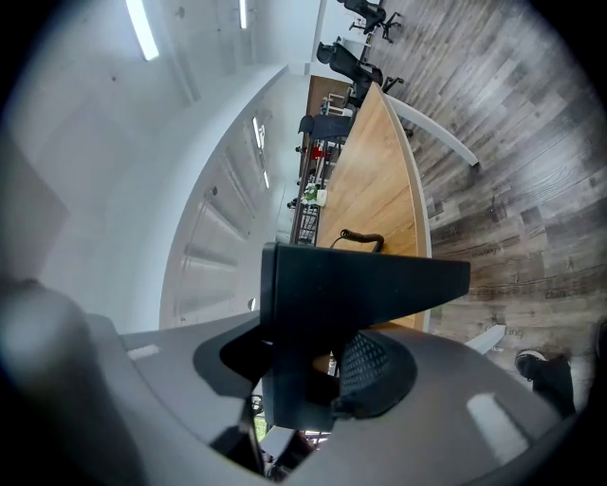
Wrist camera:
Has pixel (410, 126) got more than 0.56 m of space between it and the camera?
yes
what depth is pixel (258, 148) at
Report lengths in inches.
178.8 in
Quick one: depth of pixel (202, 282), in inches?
148.9 in
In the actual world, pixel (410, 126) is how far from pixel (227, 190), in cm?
492.8 cm
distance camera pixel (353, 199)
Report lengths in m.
0.514 m
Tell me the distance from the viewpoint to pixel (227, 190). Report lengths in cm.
425.8 cm
